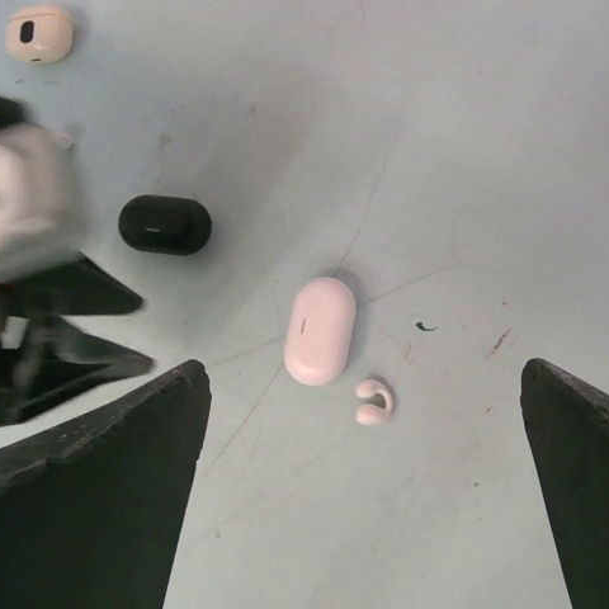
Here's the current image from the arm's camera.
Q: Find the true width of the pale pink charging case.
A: around 4 cm
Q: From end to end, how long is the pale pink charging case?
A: around 7 cm
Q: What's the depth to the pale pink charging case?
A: around 33 cm
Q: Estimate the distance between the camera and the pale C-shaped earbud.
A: around 33 cm
